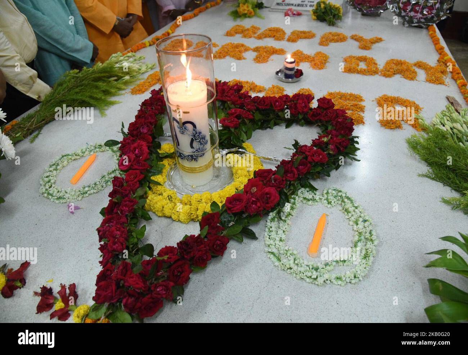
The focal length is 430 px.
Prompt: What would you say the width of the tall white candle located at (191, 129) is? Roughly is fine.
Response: Close to 8 centimeters.

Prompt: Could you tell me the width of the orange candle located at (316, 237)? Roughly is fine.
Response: Close to 2 centimeters.

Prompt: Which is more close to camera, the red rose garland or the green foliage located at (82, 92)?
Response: The red rose garland is closer to the camera.

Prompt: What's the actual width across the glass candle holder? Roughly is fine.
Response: Maybe 11 centimeters.

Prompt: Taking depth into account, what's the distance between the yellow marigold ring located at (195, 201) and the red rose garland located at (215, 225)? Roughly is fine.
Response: That's roughly 13 centimeters.

